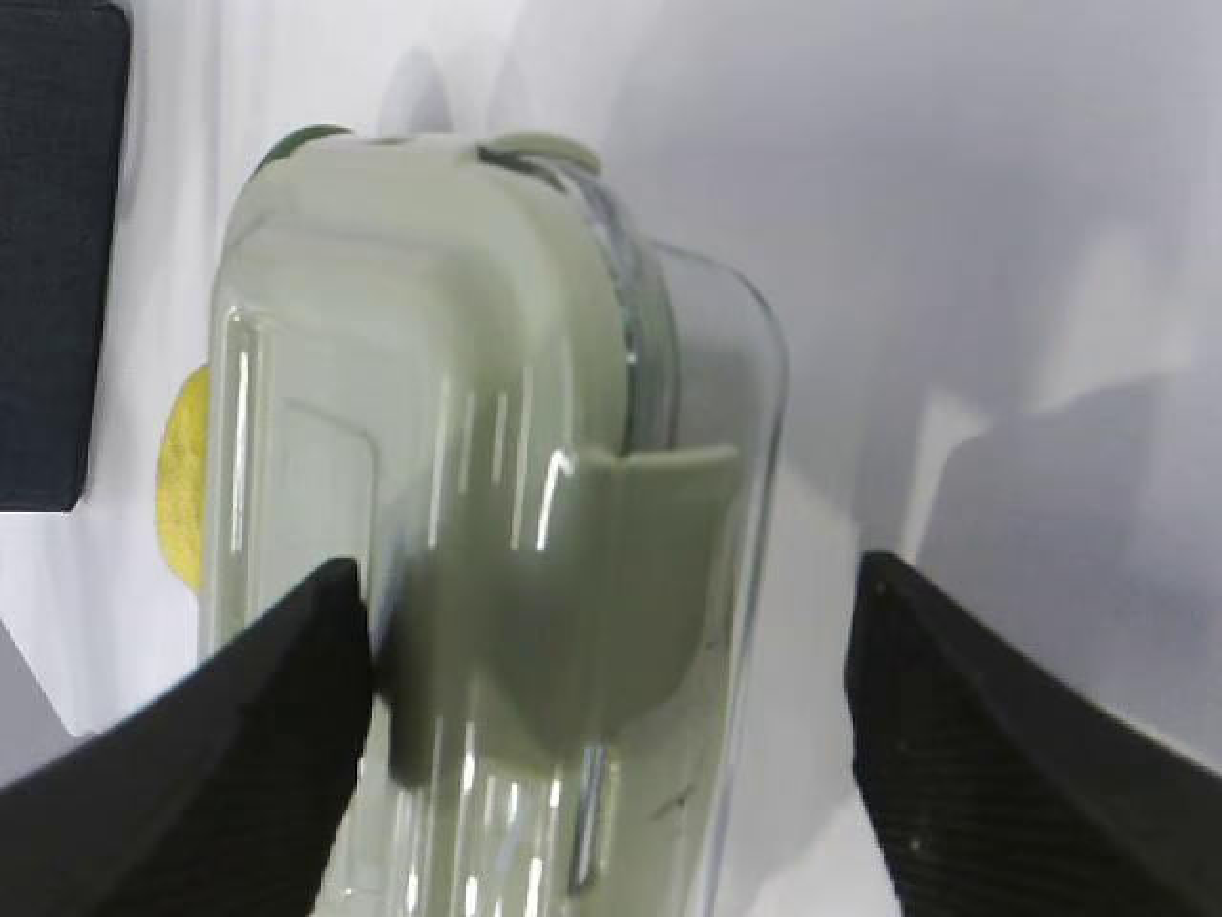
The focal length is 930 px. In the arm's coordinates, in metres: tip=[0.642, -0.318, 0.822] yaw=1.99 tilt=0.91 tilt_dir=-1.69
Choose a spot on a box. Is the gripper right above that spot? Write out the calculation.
Box: pixel (480, 480)
Where the gripper would land: (605, 620)
Gap right in the image ≈ 0.004 m
Gap up in the image ≈ 0.020 m
Image right, in the arm's axes = (cos(yaw), sin(yaw)) = (cos(1.99), sin(1.99)) = (-0.407, 0.913)
Image up, in the arm's axes = (-sin(yaw), cos(yaw)) = (-0.913, -0.407)
Move = gap right * image right + gap up * image up = 0.004 * (-0.407, 0.913) + 0.020 * (-0.913, -0.407) = (-0.020, -0.004) m
New position = tip + move = (0.642, -0.318) + (-0.020, -0.004) = (0.622, -0.322) m
Distance to move = sqrt((-0.020)^2 + (-0.004)^2) = 0.02040 m
Lined up (within 0.02 m)? 0.02040 >= 0.02, so no
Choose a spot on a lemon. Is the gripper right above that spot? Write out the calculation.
Lemon: pixel (184, 480)
Where the gripper would land: (605, 620)
Gap right in the image ≈ -0.153 m
Gap up in the image ≈ 0.011 m
Image right, in the arm's axes = (cos(yaw), sin(yaw)) = (cos(1.99), sin(1.99)) = (-0.407, 0.913)
Image up, in the arm's axes = (-sin(yaw), cos(yaw)) = (-0.913, -0.407)
Move = gap right * image right + gap up * image up = -0.153 * (-0.407, 0.913) + 0.011 * (-0.913, -0.407) = (0.052, -0.144) m
New position = tip + move = (0.642, -0.318) + (0.052, -0.144) = (0.694, -0.462) m
Distance to move = sqrt(0.052^2 + (-0.144)^2) = 0.153 m
Lined up (within 0.02 m)? 0.153 >= 0.02, so no
